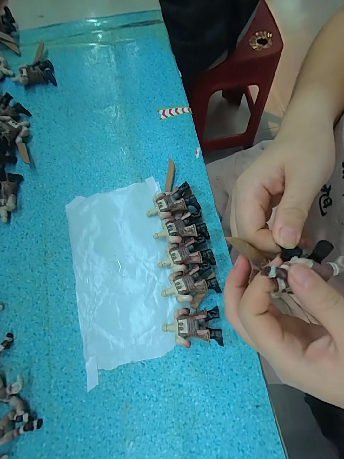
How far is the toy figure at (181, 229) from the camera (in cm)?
27.1
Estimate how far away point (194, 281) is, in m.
0.24
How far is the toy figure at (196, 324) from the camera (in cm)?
24.0
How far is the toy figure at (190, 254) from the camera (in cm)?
26.1
